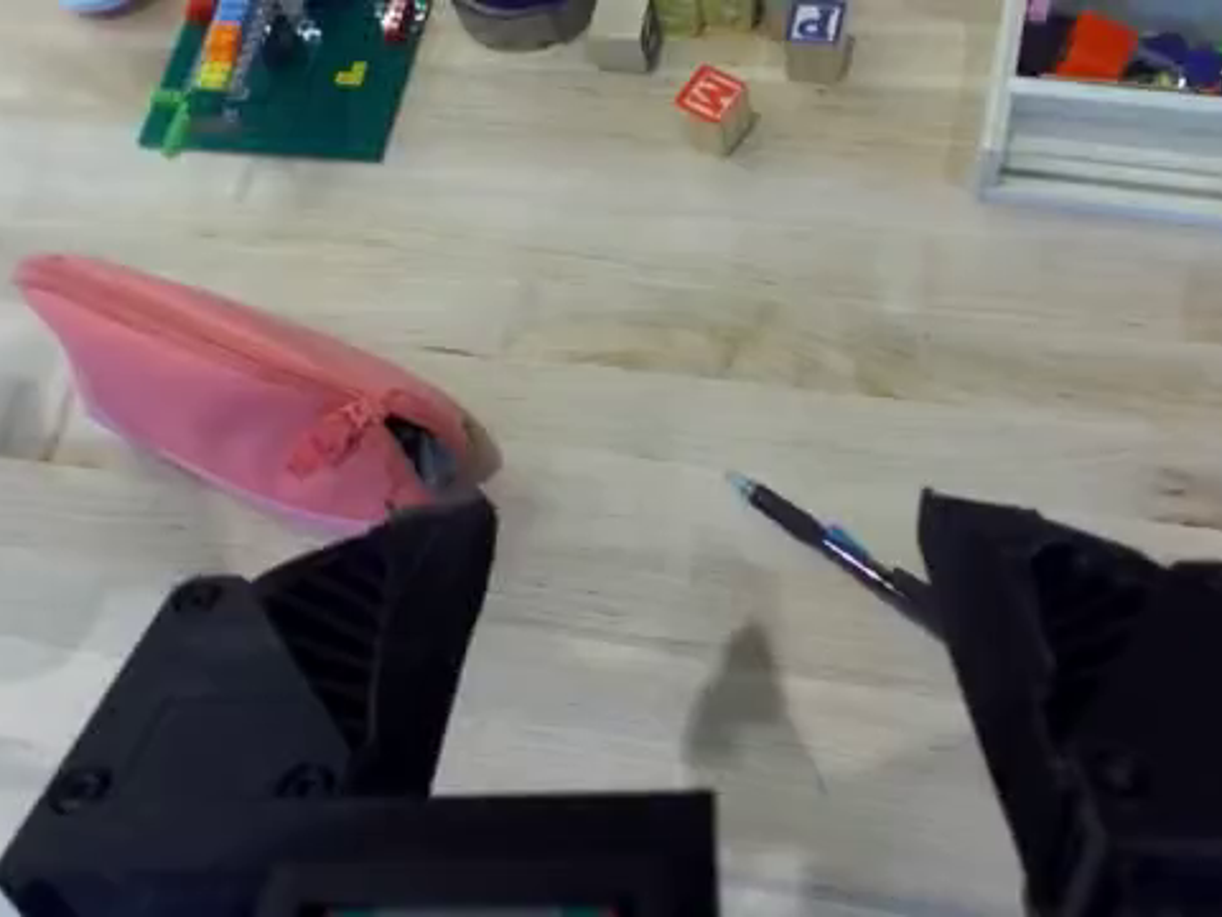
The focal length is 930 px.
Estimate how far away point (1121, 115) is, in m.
0.45
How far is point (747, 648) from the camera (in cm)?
42.1
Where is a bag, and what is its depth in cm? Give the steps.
Pixel: (286, 416)
Edge pixels: (42, 318), (456, 488)
Apparent span = sqrt((456 - 42)^2 + (488 - 318)^2) = 448 px
Physical span: about 20.5 cm
Depth = focal length * physical span / apparent span = 930 * 20.5 / 448 = 42.6 cm
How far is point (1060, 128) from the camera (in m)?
0.46
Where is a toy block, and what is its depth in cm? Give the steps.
Pixel: (716, 100)
Edge pixels: (686, 87), (745, 136)
Apparent span = sqrt((745 - 686)^2 + (136 - 87)^2) = 77 px
Physical span: about 4.0 cm
Depth = focal length * physical span / apparent span = 930 * 4.0 / 77 = 48.3 cm
